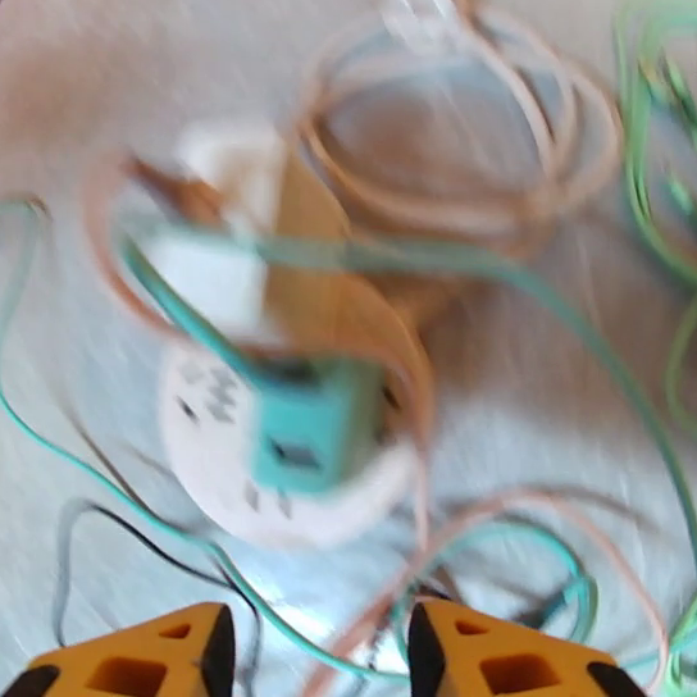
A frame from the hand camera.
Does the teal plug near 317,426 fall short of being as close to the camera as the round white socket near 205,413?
no
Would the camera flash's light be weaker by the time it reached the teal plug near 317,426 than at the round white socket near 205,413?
no
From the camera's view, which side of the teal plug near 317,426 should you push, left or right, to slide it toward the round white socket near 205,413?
right
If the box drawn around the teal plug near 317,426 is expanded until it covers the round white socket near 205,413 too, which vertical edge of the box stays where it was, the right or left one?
right
